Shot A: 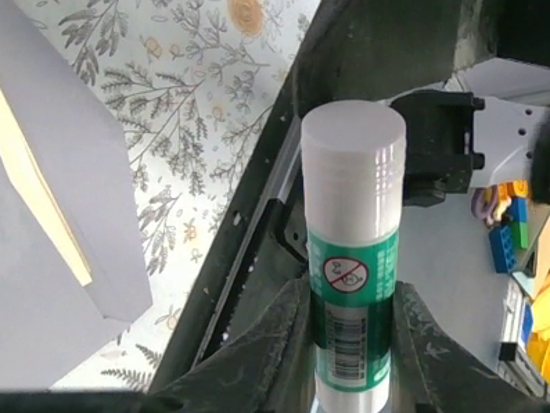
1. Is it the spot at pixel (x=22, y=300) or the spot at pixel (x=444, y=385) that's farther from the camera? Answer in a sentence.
Of the pair the spot at pixel (x=22, y=300) and the spot at pixel (x=444, y=385), the one farther out is the spot at pixel (x=22, y=300).
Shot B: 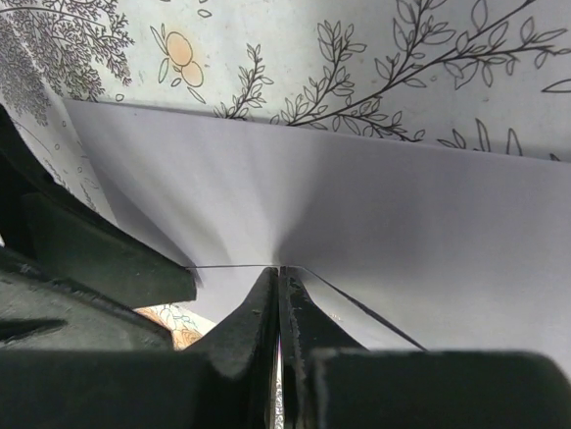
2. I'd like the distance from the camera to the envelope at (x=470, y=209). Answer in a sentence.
Looking through the camera, the envelope at (x=470, y=209) is about 9.9 cm away.
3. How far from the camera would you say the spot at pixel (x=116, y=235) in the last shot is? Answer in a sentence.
The camera is separated from the spot at pixel (x=116, y=235) in the last shot by 17.9 cm.
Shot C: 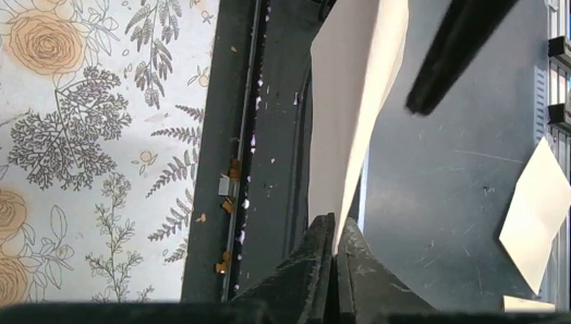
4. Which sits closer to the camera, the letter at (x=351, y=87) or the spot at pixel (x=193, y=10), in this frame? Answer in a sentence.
Comparing the letter at (x=351, y=87) and the spot at pixel (x=193, y=10), the smaller distance from the camera belongs to the letter at (x=351, y=87).
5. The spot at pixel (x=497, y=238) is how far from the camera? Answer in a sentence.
Along the camera's viewing axis, the spot at pixel (x=497, y=238) is 57.5 cm out.
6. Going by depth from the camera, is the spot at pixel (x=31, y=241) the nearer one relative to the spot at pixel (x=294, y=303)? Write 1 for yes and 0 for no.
0
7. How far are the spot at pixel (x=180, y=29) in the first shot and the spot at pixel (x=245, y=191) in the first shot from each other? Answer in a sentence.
As the crow flies, the spot at pixel (x=180, y=29) in the first shot to the spot at pixel (x=245, y=191) in the first shot is 13.0 cm.
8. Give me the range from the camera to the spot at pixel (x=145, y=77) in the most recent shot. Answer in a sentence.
The range from the camera to the spot at pixel (x=145, y=77) in the most recent shot is 34.2 cm.
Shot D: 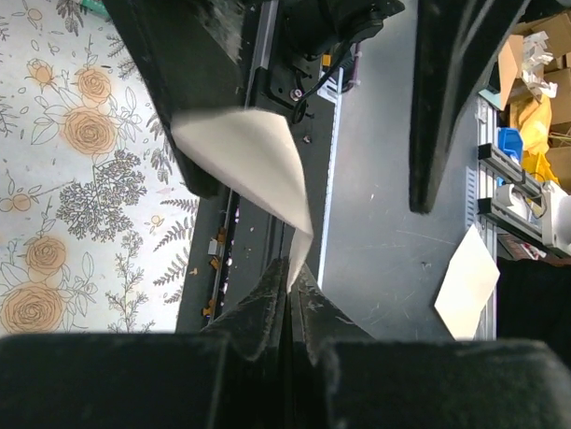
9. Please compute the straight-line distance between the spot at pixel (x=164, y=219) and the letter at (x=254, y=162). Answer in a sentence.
The distance separating the spot at pixel (x=164, y=219) and the letter at (x=254, y=162) is roughly 26.9 cm.
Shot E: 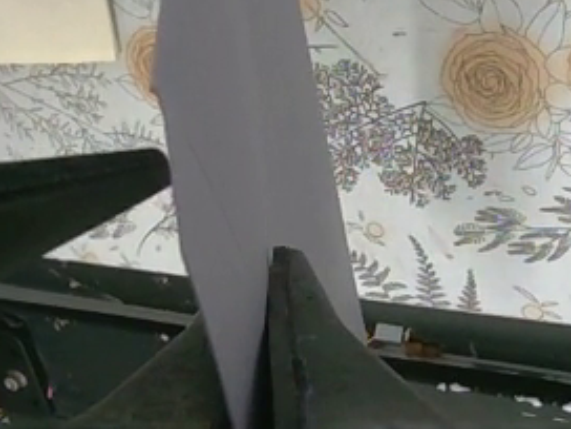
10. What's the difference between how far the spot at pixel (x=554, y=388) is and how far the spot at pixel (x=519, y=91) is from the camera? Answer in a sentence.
The depth gap between the spot at pixel (x=519, y=91) and the farther spot at pixel (x=554, y=388) is 6.7 cm.
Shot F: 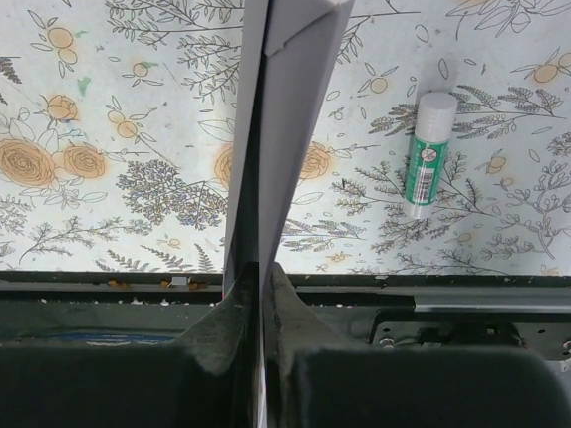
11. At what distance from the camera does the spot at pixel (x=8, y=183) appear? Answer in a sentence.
The distance between the lens and the spot at pixel (x=8, y=183) is 28.9 cm.
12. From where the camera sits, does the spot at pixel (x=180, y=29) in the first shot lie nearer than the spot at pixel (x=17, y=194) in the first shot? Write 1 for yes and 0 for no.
0
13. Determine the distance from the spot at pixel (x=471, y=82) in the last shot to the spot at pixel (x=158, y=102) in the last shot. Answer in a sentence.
The spot at pixel (x=158, y=102) in the last shot lies at a distance from the spot at pixel (x=471, y=82) in the last shot of about 17.7 cm.
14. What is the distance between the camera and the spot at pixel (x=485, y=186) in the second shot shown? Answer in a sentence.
Relative to the camera, the spot at pixel (x=485, y=186) in the second shot shown sits at a depth of 9.4 cm.
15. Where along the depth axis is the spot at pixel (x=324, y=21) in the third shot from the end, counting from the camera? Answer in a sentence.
Measured from the camera, the spot at pixel (x=324, y=21) in the third shot from the end is 44.0 cm away.
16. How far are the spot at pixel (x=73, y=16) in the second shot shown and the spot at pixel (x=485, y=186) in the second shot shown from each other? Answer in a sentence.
Between the spot at pixel (x=73, y=16) in the second shot shown and the spot at pixel (x=485, y=186) in the second shot shown, the distance is 13.8 cm.
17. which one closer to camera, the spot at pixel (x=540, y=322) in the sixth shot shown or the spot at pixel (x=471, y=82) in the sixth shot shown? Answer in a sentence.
Of the spot at pixel (x=471, y=82) in the sixth shot shown and the spot at pixel (x=540, y=322) in the sixth shot shown, the one nearer the lens is the spot at pixel (x=471, y=82) in the sixth shot shown.
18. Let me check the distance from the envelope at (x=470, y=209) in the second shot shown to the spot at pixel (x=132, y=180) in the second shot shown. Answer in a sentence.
A string stretched from the envelope at (x=470, y=209) in the second shot shown to the spot at pixel (x=132, y=180) in the second shot shown would measure 13.5 cm.
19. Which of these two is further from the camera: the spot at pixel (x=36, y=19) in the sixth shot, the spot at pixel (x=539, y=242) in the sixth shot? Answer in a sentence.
Of the spot at pixel (x=36, y=19) in the sixth shot and the spot at pixel (x=539, y=242) in the sixth shot, the one sitting further away is the spot at pixel (x=539, y=242) in the sixth shot.
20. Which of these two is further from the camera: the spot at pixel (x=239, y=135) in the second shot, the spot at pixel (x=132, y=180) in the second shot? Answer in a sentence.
Ranking the spot at pixel (x=239, y=135) in the second shot and the spot at pixel (x=132, y=180) in the second shot by depth, the farther comes out as the spot at pixel (x=132, y=180) in the second shot.
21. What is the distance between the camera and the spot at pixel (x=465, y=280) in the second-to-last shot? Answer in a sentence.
The spot at pixel (x=465, y=280) in the second-to-last shot lies at roughly 38.6 cm from the camera.
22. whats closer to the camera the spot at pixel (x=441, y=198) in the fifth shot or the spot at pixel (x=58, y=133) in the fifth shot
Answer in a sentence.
Of the two, the spot at pixel (x=441, y=198) in the fifth shot and the spot at pixel (x=58, y=133) in the fifth shot, the one nearest the camera is the spot at pixel (x=441, y=198) in the fifth shot.
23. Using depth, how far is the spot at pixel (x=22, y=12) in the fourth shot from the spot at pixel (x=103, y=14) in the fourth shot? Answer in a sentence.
A string stretched from the spot at pixel (x=22, y=12) in the fourth shot to the spot at pixel (x=103, y=14) in the fourth shot would measure 6.2 cm.
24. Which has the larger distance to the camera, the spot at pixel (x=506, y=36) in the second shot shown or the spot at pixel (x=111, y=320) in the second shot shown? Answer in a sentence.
Comparing the spot at pixel (x=506, y=36) in the second shot shown with the spot at pixel (x=111, y=320) in the second shot shown, the object at greater depth is the spot at pixel (x=111, y=320) in the second shot shown.
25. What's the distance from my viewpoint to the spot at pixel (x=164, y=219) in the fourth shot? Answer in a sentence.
Seen from the camera, the spot at pixel (x=164, y=219) in the fourth shot lies at a depth of 36.8 cm.
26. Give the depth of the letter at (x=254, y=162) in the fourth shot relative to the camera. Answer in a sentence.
The scene depth at the letter at (x=254, y=162) in the fourth shot is 12.0 cm.
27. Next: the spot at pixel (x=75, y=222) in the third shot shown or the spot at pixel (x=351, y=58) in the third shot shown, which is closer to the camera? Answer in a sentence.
Comparing the spot at pixel (x=75, y=222) in the third shot shown with the spot at pixel (x=351, y=58) in the third shot shown, the nearer to the camera is the spot at pixel (x=351, y=58) in the third shot shown.
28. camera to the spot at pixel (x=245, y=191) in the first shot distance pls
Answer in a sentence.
The spot at pixel (x=245, y=191) in the first shot sits 48.6 cm from the camera.
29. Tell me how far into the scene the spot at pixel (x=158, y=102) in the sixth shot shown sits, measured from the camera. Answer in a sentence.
The spot at pixel (x=158, y=102) in the sixth shot shown sits 24.8 cm from the camera.
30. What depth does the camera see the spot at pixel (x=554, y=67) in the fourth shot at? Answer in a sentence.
The spot at pixel (x=554, y=67) in the fourth shot is at a depth of 303.1 cm.
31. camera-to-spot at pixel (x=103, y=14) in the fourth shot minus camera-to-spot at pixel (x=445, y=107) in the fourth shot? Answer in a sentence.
How much farther the spot at pixel (x=103, y=14) in the fourth shot is than the spot at pixel (x=445, y=107) in the fourth shot from the camera: 26.6 cm.
